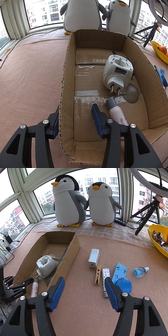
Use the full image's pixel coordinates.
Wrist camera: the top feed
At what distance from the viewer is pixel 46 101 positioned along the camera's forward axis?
0.14 metres

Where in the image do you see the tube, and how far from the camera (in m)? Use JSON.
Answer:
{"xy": [117, 113], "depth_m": 0.106}

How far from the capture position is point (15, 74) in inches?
6.68

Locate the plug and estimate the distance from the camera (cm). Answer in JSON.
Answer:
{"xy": [117, 72], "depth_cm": 12.1}

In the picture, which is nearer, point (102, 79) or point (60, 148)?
point (60, 148)

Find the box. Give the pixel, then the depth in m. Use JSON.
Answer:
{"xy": [66, 72], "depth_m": 0.102}

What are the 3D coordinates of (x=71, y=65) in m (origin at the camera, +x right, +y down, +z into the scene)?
(-0.022, -0.035, 0.142)

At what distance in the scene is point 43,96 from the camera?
141mm

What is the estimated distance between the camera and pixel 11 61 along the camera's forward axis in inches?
8.08

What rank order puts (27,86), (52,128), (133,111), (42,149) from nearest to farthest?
(42,149) → (52,128) → (133,111) → (27,86)

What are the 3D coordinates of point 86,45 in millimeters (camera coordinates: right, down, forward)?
(9, -118, 224)

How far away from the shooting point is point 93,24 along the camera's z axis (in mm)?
275

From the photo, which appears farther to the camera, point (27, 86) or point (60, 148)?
point (27, 86)

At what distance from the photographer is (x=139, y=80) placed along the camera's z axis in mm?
160

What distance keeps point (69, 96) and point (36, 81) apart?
0.10m

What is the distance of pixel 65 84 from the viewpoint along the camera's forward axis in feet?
0.30

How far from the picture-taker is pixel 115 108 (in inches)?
4.38

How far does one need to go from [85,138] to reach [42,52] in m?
0.27

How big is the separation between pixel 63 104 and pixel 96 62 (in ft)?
0.47

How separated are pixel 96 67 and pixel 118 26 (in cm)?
28.8
